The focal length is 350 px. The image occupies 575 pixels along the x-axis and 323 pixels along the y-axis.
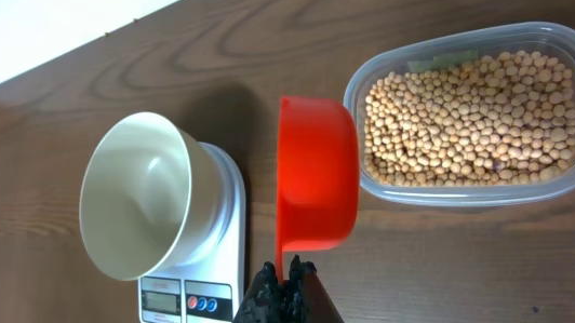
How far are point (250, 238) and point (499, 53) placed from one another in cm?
28.2

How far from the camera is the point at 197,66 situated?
0.480 m

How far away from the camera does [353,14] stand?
1.249 ft

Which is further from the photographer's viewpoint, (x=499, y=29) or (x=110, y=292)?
(x=110, y=292)

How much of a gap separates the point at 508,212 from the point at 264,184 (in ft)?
0.749

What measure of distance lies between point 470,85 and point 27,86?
82.9 cm

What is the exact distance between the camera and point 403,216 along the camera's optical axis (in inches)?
12.33

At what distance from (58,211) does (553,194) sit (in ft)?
2.144

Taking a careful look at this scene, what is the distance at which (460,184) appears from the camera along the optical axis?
248mm

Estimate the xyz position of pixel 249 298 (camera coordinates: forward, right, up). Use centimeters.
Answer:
(8.1, -0.9, -3.2)

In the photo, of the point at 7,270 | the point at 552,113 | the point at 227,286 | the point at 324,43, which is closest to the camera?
the point at 552,113

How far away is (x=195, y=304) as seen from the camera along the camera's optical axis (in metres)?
0.378

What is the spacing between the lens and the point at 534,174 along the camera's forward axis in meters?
0.228

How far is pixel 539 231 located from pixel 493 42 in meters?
0.144

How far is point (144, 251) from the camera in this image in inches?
14.56

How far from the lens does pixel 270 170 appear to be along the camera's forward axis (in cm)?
38.9

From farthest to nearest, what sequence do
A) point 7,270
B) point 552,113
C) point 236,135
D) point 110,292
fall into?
point 7,270 → point 110,292 → point 236,135 → point 552,113

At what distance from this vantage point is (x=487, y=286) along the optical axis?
273mm

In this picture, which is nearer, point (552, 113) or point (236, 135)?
point (552, 113)

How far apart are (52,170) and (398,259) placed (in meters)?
0.601

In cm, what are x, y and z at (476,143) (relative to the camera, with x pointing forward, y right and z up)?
(24.9, 13.2, 1.3)

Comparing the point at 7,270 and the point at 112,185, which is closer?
the point at 112,185

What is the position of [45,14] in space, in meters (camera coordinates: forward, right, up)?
(0.553, -0.391, 0.238)
